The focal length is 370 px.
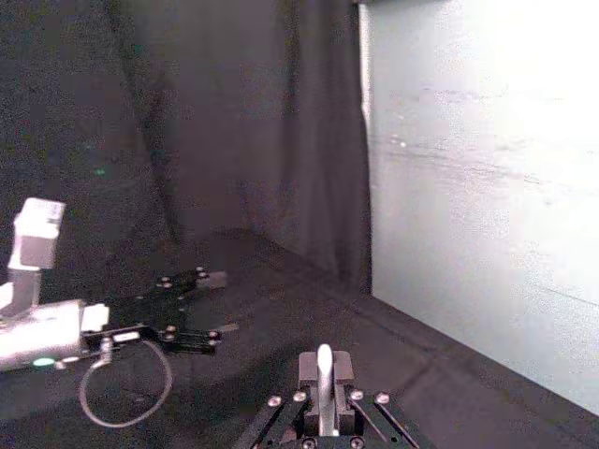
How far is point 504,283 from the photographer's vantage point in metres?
0.722

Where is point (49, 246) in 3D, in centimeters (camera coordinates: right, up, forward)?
(-18.9, -1.6, 27.7)

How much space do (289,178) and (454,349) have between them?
558 mm

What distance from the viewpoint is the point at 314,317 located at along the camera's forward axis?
0.553m

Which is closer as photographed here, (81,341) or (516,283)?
(81,341)

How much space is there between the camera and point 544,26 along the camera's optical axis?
554mm

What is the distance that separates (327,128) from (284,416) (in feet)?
2.644

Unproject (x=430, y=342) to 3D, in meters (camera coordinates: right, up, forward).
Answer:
(0.170, -0.153, 0.477)

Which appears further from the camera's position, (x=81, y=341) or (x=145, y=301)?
(x=145, y=301)

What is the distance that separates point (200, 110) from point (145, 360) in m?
0.513

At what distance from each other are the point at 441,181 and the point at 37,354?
2.373 feet

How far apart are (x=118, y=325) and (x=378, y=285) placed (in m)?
0.764

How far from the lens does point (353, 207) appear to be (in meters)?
0.920

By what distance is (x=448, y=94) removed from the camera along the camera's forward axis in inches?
27.70

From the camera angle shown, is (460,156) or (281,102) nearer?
(460,156)

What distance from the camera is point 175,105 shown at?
75.5cm

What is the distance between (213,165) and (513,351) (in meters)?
0.751

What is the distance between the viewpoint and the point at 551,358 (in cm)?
69.2

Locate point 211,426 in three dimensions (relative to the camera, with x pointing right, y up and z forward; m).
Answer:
(-0.094, -0.216, 0.392)

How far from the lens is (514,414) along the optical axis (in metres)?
0.371

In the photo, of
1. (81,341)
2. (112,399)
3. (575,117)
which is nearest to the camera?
(81,341)

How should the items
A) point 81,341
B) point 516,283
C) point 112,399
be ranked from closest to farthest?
point 81,341 < point 112,399 < point 516,283

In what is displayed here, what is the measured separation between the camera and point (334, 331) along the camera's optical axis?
519 millimetres
